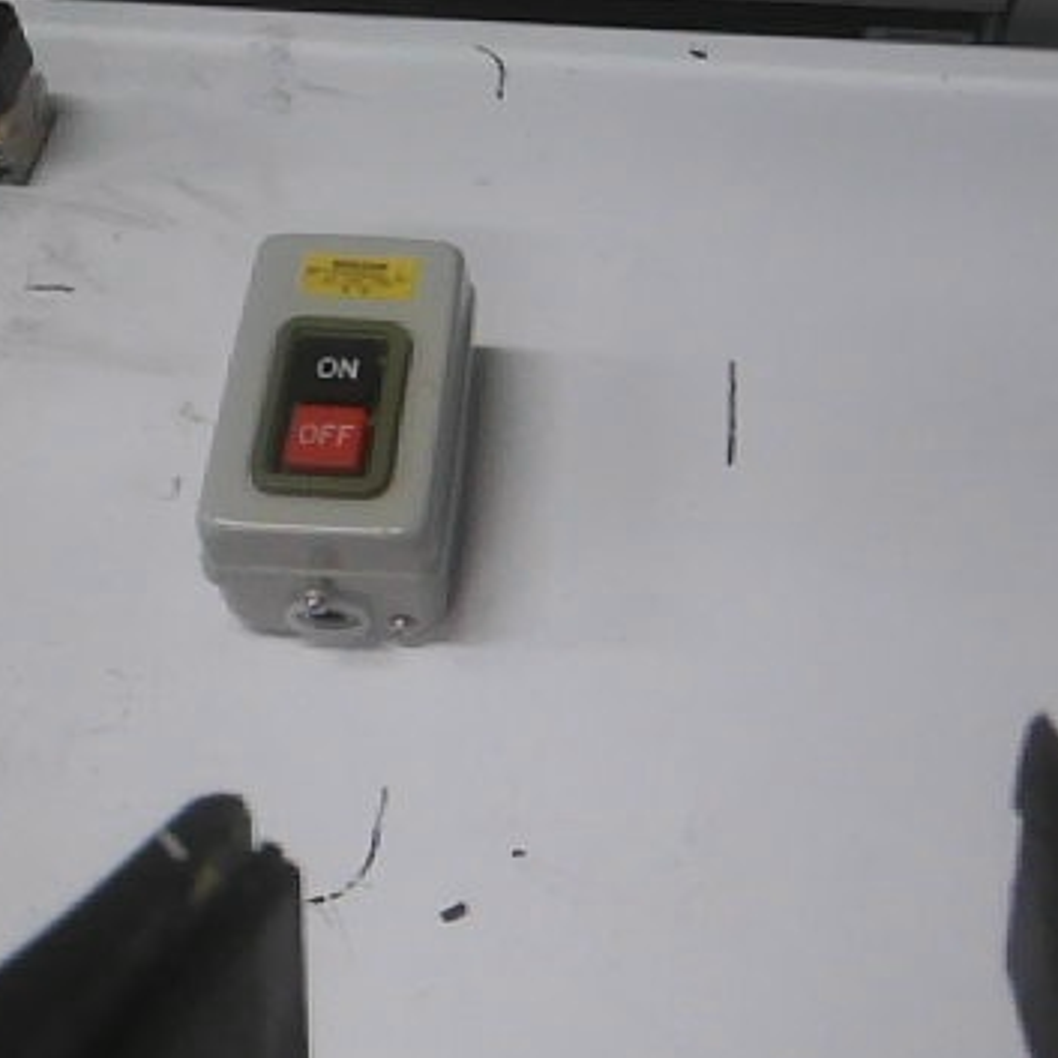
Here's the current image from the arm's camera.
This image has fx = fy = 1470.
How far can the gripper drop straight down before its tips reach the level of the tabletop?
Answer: 22.6 cm
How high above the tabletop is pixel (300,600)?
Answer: 2.2 cm
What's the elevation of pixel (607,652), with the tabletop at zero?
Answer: 0.0 cm
